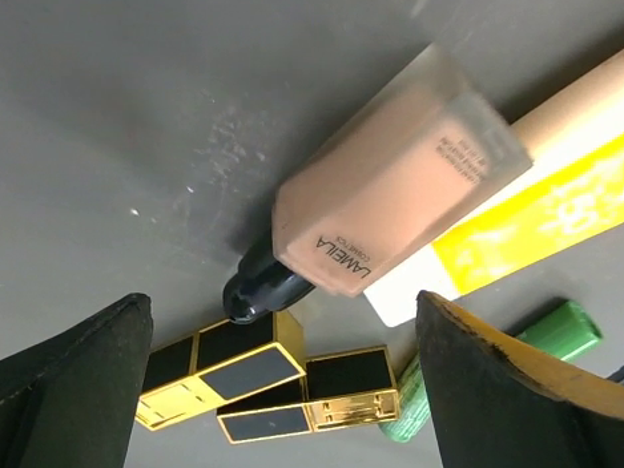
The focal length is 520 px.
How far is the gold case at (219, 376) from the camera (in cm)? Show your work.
Real span ≈ 3.0 cm
Endpoints: (202, 330), (229, 402)
Span in pixels = √((229 − 202)² + (402 − 330)²) = 77 px
Depth = focal length × real span ÷ span in pixels = 520 × 3.0 ÷ 77 = 20.3 cm
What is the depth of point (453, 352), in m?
0.114
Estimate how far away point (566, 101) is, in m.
0.141
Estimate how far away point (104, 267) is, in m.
0.190
